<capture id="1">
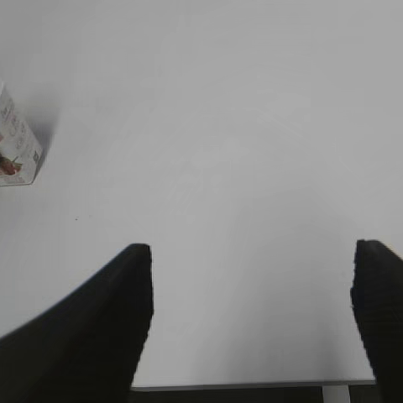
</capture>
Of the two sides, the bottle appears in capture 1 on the left.
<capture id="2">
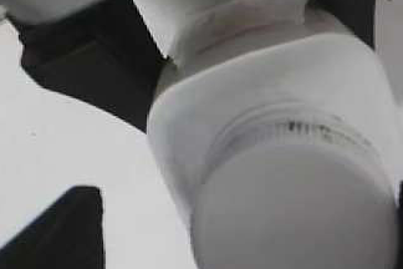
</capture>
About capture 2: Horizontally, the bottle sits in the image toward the right.
